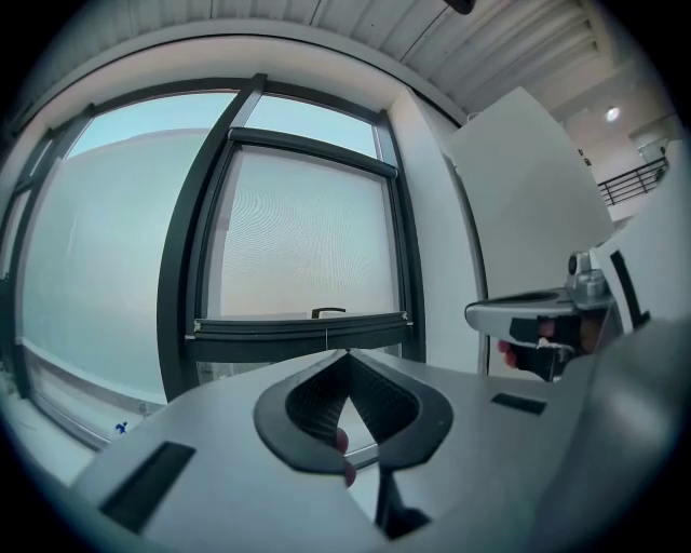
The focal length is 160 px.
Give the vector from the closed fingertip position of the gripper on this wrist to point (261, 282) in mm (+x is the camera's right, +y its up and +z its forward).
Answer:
(-305, 22, 432)

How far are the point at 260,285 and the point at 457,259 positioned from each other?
0.724 metres

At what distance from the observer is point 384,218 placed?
0.828 m

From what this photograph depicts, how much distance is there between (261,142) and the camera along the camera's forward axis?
1.722 feet

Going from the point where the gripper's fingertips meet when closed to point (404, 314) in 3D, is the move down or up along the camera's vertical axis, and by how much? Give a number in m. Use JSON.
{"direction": "down", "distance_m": 0.125}

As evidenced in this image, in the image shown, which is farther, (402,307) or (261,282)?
(402,307)

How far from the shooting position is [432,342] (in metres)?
0.616

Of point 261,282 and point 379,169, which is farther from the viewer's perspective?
point 379,169

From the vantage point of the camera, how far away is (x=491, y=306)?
0.102m

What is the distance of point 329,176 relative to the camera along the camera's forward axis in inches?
29.00

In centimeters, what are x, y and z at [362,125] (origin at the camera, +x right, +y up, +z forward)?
(12.4, 109.6, 95.8)

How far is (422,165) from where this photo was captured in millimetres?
683

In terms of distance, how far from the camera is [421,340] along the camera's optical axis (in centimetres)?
64.7

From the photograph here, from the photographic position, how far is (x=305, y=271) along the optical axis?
61.2cm

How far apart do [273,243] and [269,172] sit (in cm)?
34.2

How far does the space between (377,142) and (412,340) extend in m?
1.281

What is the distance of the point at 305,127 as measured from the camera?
74.8cm

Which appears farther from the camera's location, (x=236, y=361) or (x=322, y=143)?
(x=322, y=143)

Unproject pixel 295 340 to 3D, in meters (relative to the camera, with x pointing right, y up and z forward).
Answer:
(-0.163, -0.219, 0.496)

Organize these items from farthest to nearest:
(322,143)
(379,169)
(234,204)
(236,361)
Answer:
(379,169), (322,143), (234,204), (236,361)

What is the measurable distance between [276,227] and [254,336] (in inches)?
15.87

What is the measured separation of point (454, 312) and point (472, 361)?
0.617ft

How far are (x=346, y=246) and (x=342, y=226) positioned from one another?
0.320ft

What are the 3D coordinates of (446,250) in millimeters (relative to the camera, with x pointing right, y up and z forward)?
(401, 94, 585)

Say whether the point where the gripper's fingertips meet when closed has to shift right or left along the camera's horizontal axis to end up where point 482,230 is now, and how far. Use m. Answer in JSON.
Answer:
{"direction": "right", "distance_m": 0.444}

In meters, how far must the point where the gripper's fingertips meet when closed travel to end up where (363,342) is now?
0.527

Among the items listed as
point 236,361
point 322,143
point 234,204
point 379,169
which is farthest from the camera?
point 379,169
